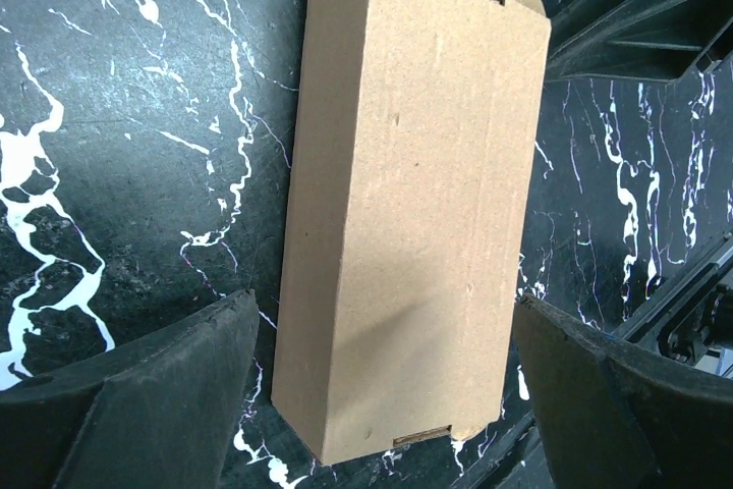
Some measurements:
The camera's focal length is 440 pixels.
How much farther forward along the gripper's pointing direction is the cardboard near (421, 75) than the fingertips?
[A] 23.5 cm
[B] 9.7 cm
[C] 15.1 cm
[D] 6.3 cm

[D] 6.3 cm

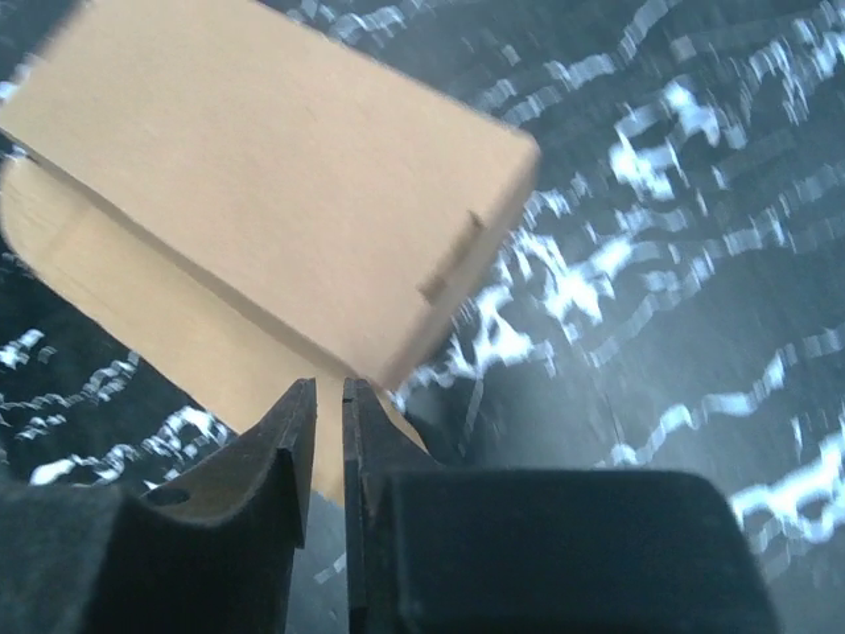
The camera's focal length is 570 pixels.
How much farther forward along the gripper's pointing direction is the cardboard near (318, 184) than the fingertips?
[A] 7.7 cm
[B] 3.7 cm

[A] 7.7 cm

